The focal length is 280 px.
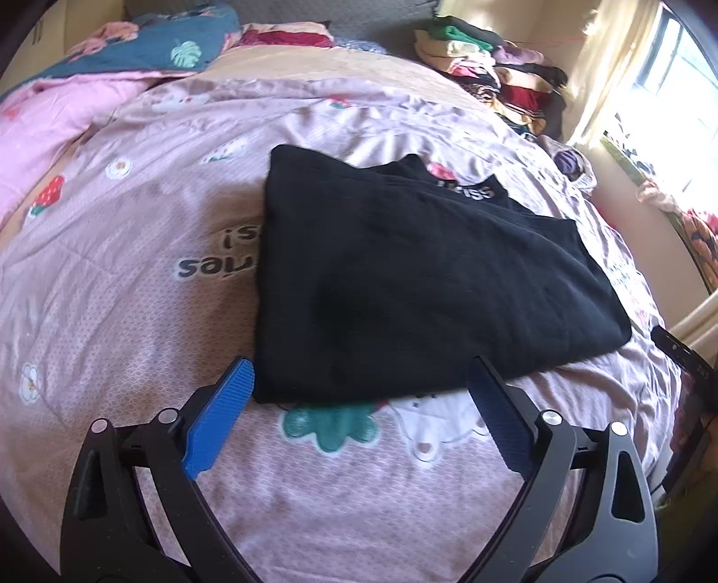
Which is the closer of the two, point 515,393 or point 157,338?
point 515,393

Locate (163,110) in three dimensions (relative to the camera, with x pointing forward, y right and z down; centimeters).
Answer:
(28.8, -30.9, -27.7)

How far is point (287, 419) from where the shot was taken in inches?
5.57

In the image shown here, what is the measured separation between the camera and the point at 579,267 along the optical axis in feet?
0.859

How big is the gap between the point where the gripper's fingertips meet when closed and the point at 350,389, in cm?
2.5

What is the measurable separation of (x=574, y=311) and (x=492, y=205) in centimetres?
16.1

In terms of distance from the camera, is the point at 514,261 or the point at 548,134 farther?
the point at 548,134

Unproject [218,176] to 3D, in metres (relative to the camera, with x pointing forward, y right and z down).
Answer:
(0.240, -0.143, -0.112)

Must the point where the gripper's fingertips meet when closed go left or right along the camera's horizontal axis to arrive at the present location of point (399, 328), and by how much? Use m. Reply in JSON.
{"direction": "right", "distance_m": 0.025}

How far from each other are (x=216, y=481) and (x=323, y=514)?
0.061 m

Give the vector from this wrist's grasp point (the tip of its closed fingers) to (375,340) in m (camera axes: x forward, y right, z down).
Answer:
(0.024, 0.010, -0.004)

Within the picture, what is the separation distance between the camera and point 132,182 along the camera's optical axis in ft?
0.681

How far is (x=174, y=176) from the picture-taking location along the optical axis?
0.225 metres

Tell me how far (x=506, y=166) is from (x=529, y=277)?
1.160ft

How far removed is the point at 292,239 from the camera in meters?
0.170

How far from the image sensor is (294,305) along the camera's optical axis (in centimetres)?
14.8

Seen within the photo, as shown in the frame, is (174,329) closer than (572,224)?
Yes

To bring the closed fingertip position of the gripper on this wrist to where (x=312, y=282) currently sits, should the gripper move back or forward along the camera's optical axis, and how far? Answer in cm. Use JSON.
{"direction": "forward", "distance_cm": 3.1}

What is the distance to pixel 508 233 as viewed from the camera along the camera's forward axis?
0.248 metres

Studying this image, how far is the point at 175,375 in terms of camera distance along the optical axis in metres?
0.135

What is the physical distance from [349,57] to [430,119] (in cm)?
80.0

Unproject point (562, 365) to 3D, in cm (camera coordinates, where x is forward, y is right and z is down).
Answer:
(20.0, 19.1, 7.4)

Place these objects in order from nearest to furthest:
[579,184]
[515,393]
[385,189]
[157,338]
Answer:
1. [515,393]
2. [157,338]
3. [385,189]
4. [579,184]

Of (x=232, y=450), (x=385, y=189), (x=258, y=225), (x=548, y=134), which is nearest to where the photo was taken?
(x=232, y=450)

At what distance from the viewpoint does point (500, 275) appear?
0.212m

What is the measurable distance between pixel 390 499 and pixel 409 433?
4.4 cm

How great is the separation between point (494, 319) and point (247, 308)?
174 mm
